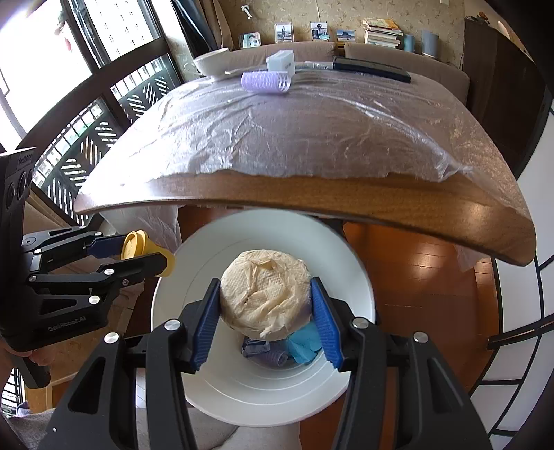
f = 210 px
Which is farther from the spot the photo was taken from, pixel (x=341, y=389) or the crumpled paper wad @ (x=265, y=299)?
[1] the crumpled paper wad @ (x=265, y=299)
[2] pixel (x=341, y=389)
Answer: [2] pixel (x=341, y=389)
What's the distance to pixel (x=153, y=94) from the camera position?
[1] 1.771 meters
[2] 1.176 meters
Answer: [2] 1.176 meters
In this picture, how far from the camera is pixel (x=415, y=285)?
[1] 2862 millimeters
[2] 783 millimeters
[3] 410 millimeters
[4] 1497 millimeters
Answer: [2] 783 millimeters
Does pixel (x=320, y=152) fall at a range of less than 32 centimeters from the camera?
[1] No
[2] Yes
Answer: [2] Yes
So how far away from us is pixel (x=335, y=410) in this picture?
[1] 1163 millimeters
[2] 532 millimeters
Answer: [2] 532 millimeters
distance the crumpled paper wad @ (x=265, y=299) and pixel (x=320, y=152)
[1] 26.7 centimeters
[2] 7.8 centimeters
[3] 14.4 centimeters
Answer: [3] 14.4 centimeters
